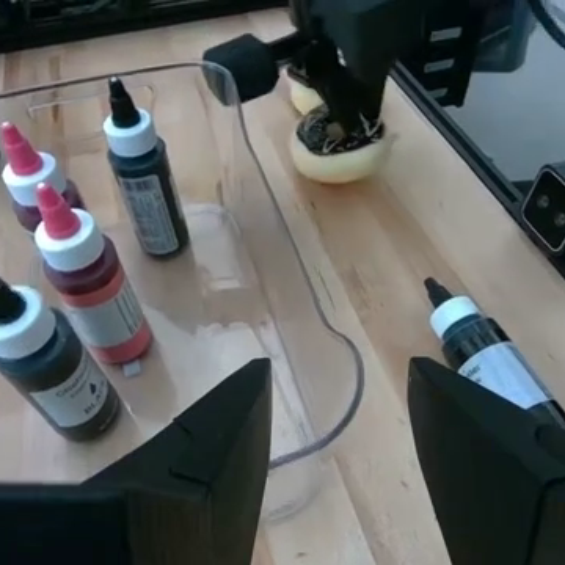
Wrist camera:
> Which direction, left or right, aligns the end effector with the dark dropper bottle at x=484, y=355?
right
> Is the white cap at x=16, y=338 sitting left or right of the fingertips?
left
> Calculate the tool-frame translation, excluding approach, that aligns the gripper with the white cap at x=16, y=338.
12.0 centimeters left and 3.1 centimeters down
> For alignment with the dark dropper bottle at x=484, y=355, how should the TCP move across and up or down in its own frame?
8.7 centimeters right and 6.9 centimeters down
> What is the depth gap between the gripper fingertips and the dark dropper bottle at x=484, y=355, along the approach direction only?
14.1 centimeters
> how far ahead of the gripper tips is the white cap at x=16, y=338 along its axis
8.2 centimeters
